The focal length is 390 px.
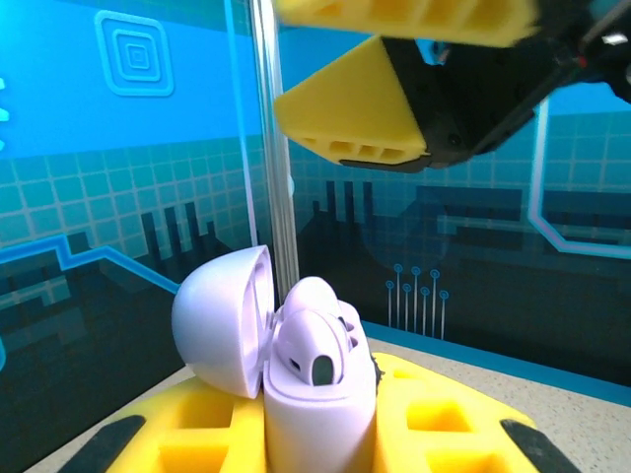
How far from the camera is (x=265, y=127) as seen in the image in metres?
0.812

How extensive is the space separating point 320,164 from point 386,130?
654 mm

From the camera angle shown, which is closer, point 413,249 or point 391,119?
point 391,119

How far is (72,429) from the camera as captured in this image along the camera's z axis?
55.6 centimetres

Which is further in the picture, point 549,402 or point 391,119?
point 549,402

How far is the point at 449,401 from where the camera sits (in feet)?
0.217

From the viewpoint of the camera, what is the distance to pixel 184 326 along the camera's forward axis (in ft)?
0.205

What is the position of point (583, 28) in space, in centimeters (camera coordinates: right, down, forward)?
(8.1, -6.3, 11.6)

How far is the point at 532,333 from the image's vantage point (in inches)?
25.52

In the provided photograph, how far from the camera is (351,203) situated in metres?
0.784

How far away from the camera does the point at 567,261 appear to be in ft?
1.937

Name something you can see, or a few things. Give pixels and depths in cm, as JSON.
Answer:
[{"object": "case", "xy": [320, 419], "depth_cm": 5.8}]

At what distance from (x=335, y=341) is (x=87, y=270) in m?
0.593

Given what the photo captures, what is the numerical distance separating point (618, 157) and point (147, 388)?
80.6cm

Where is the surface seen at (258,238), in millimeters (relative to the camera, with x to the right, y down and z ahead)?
(-124, 7, 845)

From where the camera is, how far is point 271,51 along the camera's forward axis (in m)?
0.772

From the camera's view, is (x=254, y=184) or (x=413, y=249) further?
(x=254, y=184)

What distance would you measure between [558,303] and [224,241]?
60.2 cm
